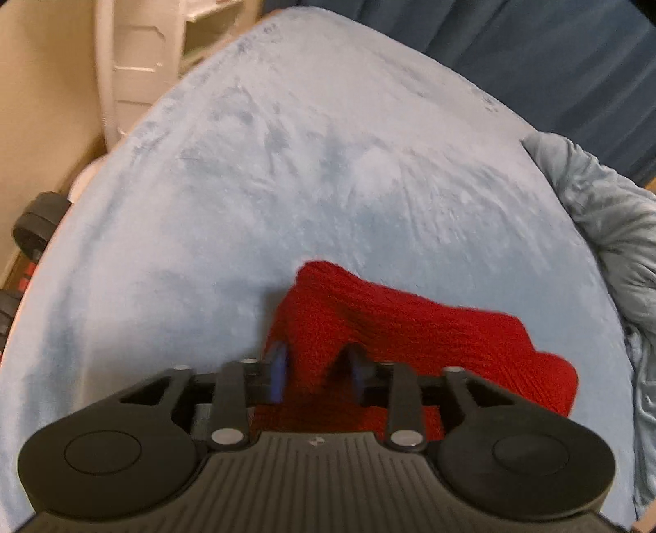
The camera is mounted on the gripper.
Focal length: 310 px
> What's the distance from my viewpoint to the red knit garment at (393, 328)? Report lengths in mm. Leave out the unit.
144
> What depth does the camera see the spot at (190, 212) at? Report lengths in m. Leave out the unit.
0.231
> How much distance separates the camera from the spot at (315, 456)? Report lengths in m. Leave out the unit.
0.055
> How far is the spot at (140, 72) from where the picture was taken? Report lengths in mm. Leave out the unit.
559
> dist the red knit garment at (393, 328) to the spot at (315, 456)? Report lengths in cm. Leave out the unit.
9.7
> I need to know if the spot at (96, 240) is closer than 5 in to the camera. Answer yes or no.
no
